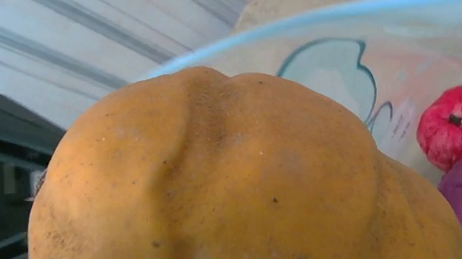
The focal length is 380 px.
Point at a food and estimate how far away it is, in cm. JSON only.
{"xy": [219, 215], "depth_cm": 6.1}
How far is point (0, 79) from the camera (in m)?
0.506
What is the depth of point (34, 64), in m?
0.522
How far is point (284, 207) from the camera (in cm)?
6.3
